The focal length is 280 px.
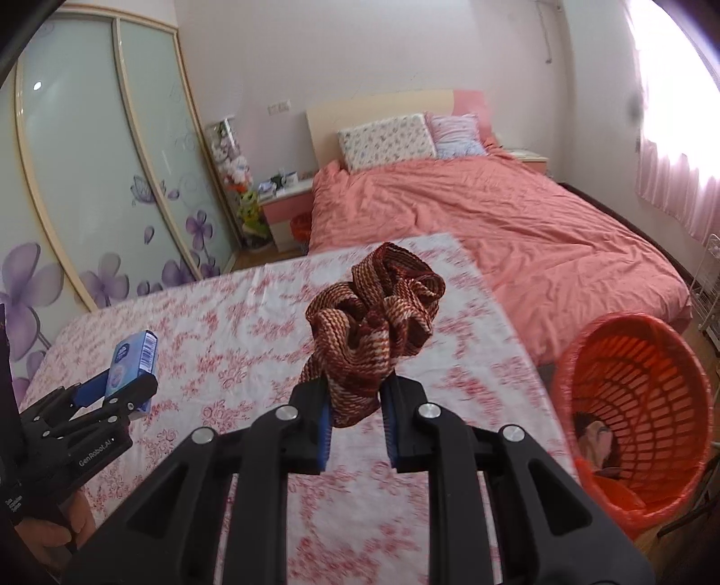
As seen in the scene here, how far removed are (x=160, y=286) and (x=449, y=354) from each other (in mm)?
1567

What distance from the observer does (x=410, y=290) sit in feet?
0.399

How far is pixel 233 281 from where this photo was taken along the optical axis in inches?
18.19

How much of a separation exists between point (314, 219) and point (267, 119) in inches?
46.05

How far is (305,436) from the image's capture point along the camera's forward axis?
0.249ft

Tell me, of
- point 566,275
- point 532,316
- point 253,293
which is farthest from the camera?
point 566,275

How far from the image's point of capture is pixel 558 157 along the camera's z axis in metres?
2.106

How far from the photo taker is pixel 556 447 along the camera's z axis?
15.9cm

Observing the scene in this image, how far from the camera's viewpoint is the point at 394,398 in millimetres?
92

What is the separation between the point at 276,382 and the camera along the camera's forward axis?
0.276 meters

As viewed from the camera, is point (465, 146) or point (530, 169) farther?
point (465, 146)

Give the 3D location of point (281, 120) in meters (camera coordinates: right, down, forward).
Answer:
(-0.610, -1.376, 1.825)

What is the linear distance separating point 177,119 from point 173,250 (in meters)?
1.042

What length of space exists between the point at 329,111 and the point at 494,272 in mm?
1796

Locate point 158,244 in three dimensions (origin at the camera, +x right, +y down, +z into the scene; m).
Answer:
(-1.152, -0.290, 1.280)

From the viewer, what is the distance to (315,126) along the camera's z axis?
181.8cm

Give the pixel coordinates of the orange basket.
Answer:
(639,391)

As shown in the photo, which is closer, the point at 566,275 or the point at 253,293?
the point at 253,293
